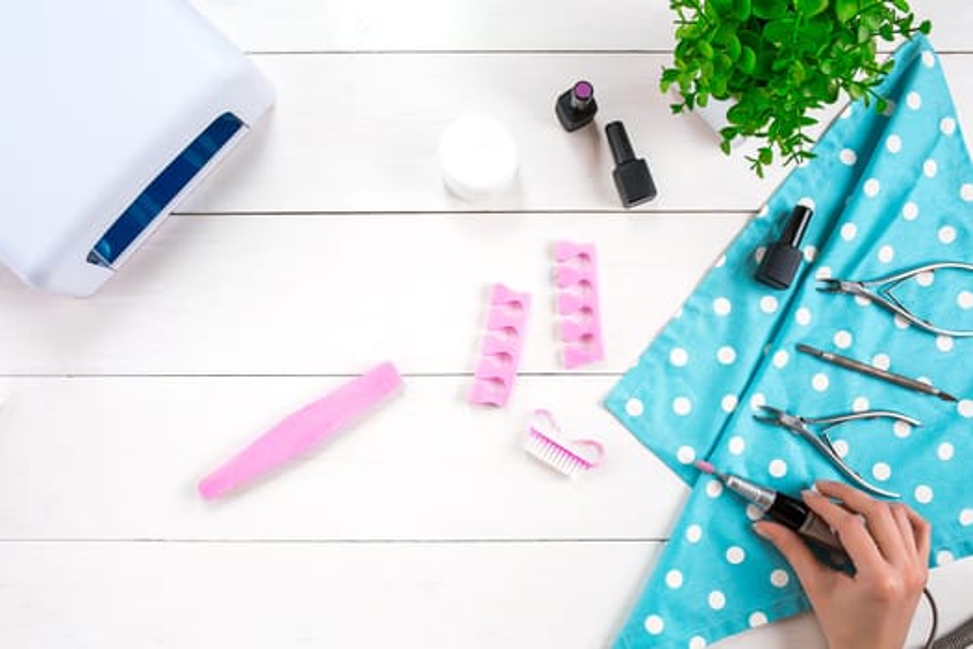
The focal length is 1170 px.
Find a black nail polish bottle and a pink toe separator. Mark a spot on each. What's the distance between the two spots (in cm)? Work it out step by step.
Black nail polish bottle: pixel (629, 169), depth ~ 91.2 cm
Pink toe separator: pixel (579, 303), depth ~ 92.6 cm
Offset across the image ~ 11.0 cm
Depth offset = 92.6 - 91.2 = 1.4 cm
Total distance = sqrt(offset across the image**2 + depth offset**2) = sqrt(11.0**2 + 1.4**2) = 11.1 cm
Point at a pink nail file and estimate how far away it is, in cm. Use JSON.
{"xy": [304, 431], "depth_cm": 90.9}
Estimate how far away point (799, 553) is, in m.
0.890
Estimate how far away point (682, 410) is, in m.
0.927
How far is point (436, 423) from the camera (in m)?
0.927
